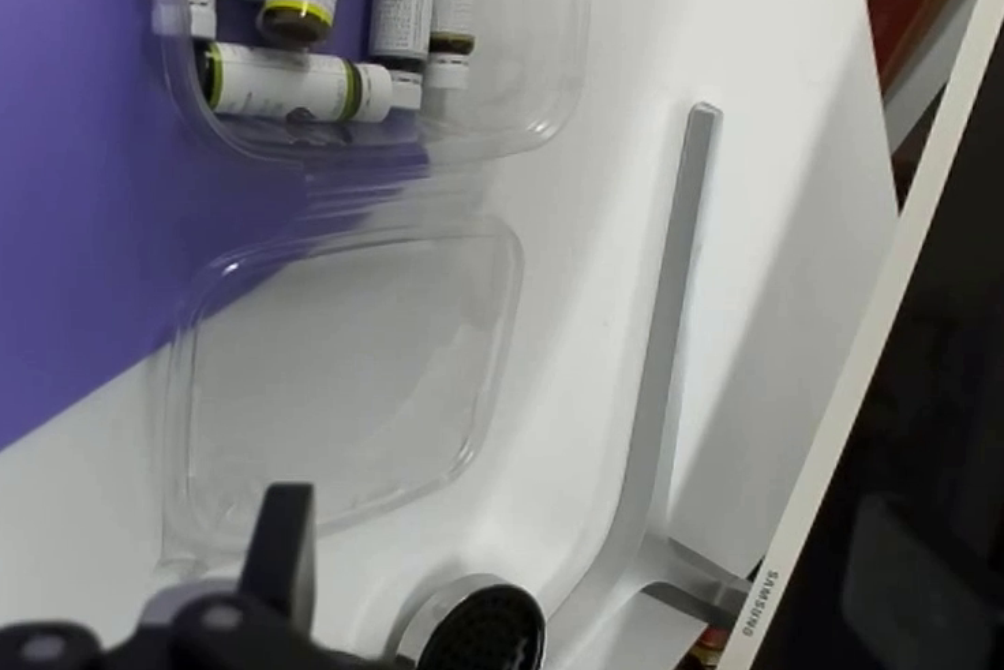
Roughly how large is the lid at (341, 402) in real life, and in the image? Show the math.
Real span ≈ 13.3 cm
Endpoints: (340, 233), (343, 526)
Apparent span = √((343 - 340)² + (526 - 233)²) = 293 px
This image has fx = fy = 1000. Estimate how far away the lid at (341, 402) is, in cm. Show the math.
Depth = focal length × real span / apparent span = 1000 × 13.3 / 293 = 45.4 cm
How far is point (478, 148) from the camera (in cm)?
45.9
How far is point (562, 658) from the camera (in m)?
0.594
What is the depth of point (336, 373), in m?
0.439
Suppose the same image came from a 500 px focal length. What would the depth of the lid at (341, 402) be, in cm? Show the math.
Depth = focal length × real span / apparent span = 500 × 13.3 / 293 = 22.7 cm
